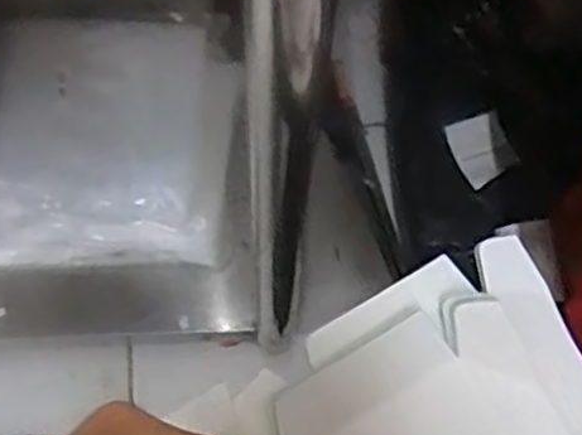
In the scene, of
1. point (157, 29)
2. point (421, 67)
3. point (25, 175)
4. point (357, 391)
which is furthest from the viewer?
point (421, 67)

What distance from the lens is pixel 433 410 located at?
435mm

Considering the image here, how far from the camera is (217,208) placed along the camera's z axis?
0.80 meters

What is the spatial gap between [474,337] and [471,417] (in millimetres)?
43

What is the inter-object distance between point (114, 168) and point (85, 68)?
0.12 meters

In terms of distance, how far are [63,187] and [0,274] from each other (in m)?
0.13

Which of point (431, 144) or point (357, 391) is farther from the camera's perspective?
point (431, 144)

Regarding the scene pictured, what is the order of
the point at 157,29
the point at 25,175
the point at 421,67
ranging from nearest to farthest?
the point at 25,175 → the point at 157,29 → the point at 421,67

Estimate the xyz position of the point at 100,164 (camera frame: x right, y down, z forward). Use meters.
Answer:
(-0.190, -0.053, 0.801)

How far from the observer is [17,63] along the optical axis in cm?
81.8

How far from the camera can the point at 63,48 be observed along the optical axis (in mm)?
837

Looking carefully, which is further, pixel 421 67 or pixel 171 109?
pixel 421 67

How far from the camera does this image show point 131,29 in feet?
2.84

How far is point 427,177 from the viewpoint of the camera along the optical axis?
3.078ft

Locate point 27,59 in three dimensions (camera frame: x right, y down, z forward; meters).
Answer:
(-0.269, -0.161, 0.821)

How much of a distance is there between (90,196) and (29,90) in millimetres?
132

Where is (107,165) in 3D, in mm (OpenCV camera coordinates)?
(-182, -52, 802)

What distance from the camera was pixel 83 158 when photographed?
0.80 m

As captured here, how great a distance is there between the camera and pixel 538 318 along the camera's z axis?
45.5cm

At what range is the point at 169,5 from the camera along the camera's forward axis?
85.8 centimetres

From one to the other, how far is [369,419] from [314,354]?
4.5 centimetres

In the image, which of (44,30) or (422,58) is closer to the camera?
(44,30)

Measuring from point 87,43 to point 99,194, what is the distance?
0.17m
